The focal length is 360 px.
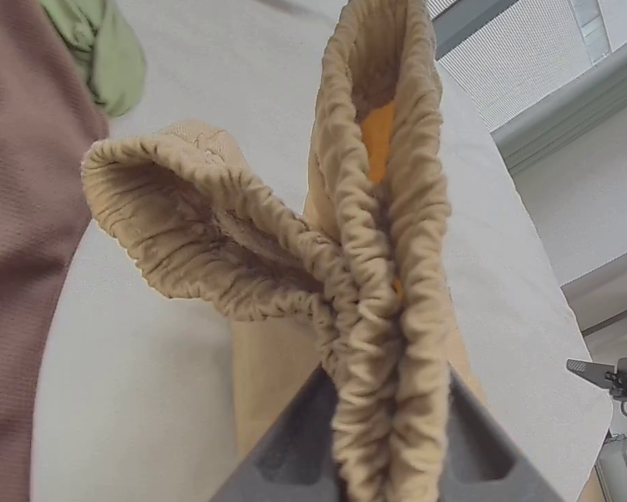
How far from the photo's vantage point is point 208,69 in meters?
0.308

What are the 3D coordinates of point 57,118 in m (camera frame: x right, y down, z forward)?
(-0.141, -0.062, 0.164)

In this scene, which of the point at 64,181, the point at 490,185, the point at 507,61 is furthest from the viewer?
the point at 507,61

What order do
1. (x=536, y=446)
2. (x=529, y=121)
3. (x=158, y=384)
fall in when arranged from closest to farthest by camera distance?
1. (x=158, y=384)
2. (x=536, y=446)
3. (x=529, y=121)

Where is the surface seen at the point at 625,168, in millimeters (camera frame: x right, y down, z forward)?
(1749, -377, 1499)

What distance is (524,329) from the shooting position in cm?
58.9

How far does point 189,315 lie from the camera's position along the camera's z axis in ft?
0.736

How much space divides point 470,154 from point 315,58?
0.590 meters

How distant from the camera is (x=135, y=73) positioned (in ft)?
0.729

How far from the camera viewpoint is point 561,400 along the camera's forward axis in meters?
0.587

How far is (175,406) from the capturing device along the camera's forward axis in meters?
0.197

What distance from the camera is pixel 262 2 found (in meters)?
0.428

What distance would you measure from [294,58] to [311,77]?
0.034m

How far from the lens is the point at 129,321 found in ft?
0.651

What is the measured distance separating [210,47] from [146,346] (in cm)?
28.3

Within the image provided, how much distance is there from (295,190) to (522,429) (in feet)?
1.475

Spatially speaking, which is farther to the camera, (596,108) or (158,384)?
(596,108)

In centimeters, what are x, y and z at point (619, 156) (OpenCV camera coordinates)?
(174.2, -45.3, 152.1)

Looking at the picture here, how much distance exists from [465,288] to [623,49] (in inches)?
71.12

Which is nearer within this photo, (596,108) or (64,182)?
(64,182)

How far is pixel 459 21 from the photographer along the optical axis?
1160 millimetres

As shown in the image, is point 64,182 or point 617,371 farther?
point 617,371

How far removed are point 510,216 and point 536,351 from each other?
0.451 m
